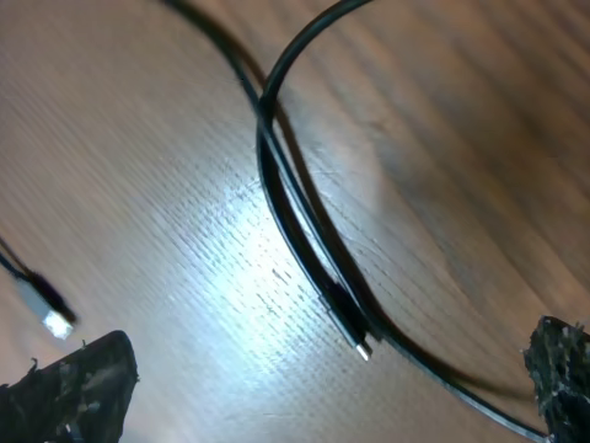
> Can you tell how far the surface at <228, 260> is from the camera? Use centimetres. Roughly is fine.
Around 19 cm
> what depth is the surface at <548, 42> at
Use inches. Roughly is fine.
Around 5 in
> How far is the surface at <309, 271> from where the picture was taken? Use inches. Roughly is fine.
Around 7 in
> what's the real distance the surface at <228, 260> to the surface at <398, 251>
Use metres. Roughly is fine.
Around 0.08 m
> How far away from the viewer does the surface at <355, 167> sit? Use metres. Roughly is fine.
Around 0.15 m
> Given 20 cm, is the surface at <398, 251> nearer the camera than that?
Yes
